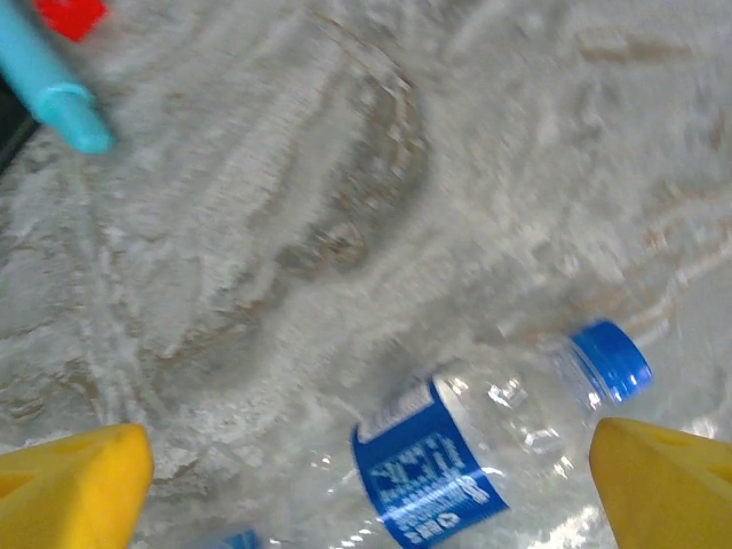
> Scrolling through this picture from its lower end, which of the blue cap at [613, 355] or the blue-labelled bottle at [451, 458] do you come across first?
the blue-labelled bottle
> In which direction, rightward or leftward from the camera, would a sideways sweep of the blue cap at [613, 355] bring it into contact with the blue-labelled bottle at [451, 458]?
leftward
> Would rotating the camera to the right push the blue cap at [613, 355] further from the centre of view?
no
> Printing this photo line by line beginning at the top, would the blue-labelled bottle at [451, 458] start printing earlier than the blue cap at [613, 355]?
no
